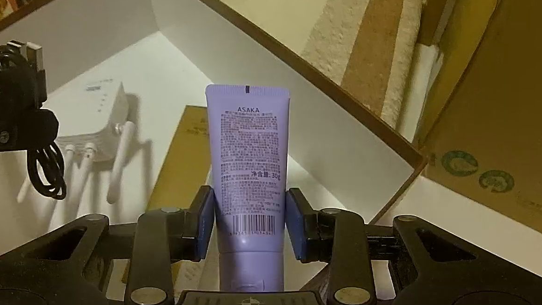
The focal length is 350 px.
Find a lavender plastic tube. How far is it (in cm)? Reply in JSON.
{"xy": [249, 118], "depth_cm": 14.7}
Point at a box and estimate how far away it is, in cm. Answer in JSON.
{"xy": [520, 129], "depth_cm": 22.9}
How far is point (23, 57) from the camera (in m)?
0.134
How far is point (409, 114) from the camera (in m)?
0.377
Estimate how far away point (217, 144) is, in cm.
14.3
